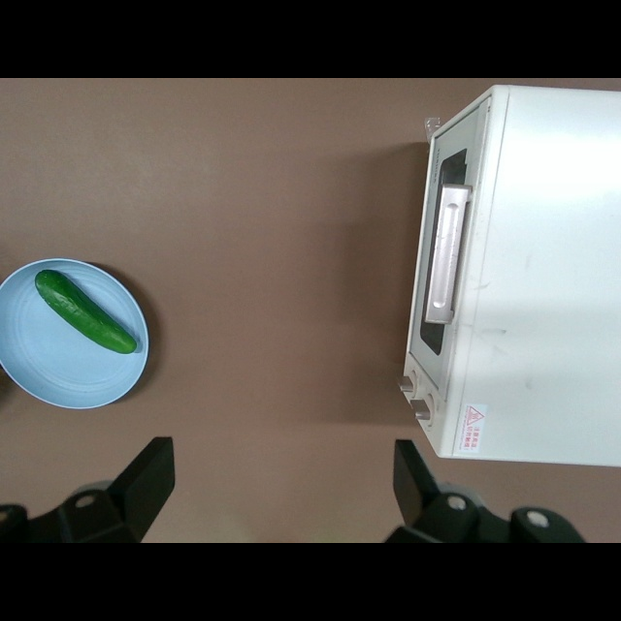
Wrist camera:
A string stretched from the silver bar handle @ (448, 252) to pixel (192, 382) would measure 17in.
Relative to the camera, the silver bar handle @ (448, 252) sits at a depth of 14in.
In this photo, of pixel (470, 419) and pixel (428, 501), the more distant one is pixel (470, 419).
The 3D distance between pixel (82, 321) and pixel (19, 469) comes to 12in.
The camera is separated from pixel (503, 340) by 14in.
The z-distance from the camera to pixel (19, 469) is 24in.
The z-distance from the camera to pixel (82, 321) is 20in.
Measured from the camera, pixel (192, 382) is 23in away.
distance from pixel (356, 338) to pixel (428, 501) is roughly 19in
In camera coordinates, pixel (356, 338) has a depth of 22in.
